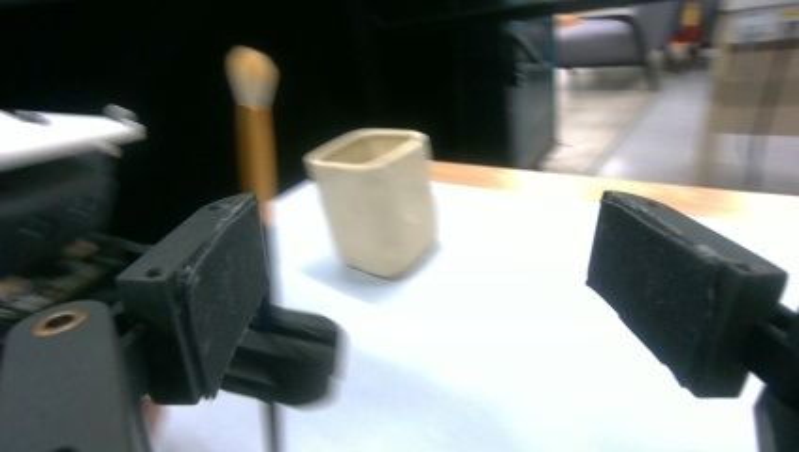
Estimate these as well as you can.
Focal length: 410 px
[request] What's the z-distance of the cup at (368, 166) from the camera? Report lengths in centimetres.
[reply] About 30.1 centimetres
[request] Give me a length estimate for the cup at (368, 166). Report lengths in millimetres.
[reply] About 134 millimetres
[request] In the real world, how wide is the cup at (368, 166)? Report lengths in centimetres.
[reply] About 9.1 centimetres
